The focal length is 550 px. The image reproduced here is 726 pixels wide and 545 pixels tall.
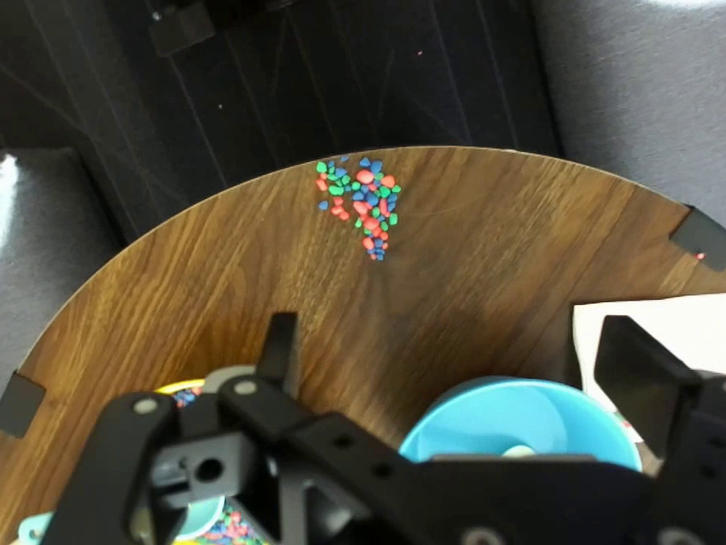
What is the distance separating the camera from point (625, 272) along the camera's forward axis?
16.24 inches

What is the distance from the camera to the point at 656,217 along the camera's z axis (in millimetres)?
402

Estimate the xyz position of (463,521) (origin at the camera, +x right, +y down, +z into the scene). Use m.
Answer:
(0.013, 0.032, 0.072)

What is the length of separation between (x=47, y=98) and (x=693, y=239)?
1.476 metres

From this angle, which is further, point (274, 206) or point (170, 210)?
point (170, 210)

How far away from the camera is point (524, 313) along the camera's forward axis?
1.375 ft

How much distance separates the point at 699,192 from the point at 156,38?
1.179 metres

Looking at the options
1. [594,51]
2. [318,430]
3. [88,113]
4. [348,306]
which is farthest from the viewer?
[88,113]

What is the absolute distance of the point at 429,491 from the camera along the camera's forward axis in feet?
0.255

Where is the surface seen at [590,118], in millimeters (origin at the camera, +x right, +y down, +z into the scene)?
(444, -302, 1108)

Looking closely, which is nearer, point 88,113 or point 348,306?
point 348,306

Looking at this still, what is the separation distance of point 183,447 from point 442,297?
32.0 centimetres

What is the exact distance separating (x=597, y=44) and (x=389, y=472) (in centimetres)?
111.3

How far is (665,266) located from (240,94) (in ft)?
3.761

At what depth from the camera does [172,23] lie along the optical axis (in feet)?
4.102

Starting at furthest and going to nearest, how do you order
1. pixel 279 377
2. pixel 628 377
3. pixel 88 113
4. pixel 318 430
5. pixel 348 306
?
pixel 88 113, pixel 348 306, pixel 628 377, pixel 279 377, pixel 318 430

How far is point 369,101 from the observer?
133.9cm

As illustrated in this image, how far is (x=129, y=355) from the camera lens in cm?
41.8

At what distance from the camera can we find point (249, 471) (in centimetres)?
11.6

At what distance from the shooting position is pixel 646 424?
137 mm

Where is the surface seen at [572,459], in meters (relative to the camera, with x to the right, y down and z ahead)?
(0.037, 0.033, 0.099)

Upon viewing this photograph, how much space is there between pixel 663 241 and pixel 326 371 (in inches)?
10.37

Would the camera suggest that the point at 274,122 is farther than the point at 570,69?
Yes
